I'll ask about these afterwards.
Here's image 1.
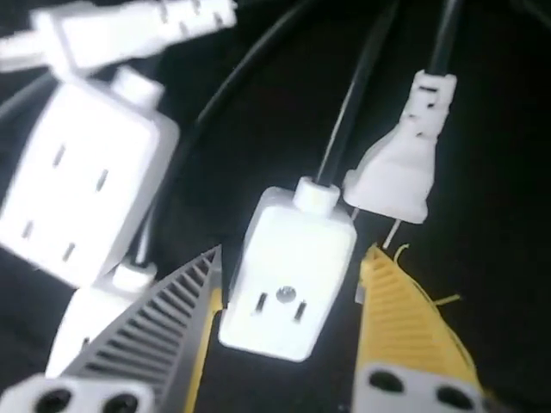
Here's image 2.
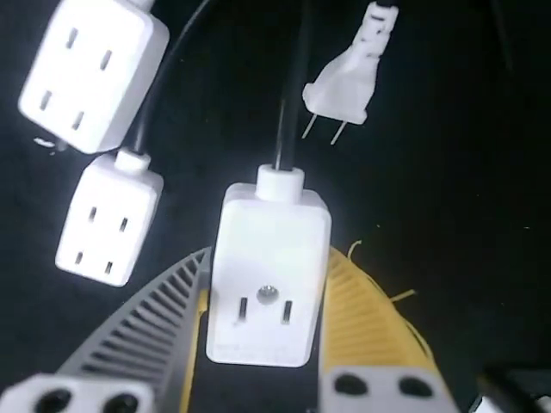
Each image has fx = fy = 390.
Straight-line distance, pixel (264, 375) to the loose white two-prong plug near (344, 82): 161 millimeters.
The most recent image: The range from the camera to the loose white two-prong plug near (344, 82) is 133 millimeters.
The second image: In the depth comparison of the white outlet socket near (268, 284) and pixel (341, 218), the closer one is the white outlet socket near (268, 284).
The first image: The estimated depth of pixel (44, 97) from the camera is 103 millimeters.
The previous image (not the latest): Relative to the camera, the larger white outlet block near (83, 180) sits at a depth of 94 millimeters.
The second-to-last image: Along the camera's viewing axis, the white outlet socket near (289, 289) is 107 millimeters out.
